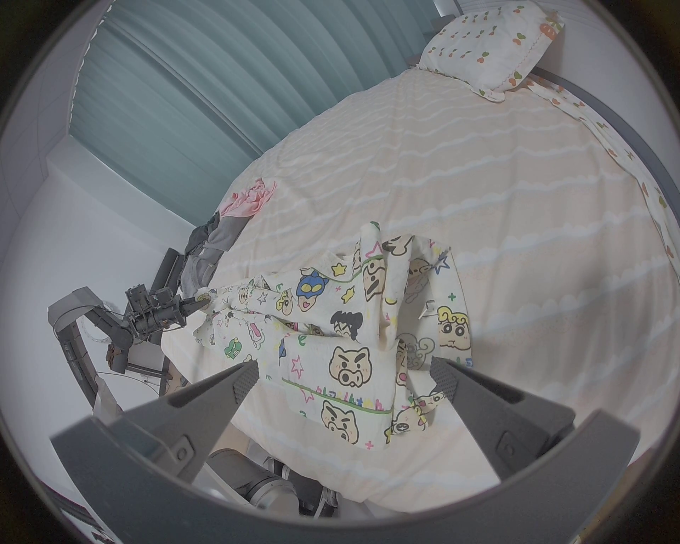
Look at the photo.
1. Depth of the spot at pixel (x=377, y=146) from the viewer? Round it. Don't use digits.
fifteen inches
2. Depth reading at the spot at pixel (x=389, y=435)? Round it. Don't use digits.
five inches
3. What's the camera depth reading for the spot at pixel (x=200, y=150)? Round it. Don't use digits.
forty-nine inches
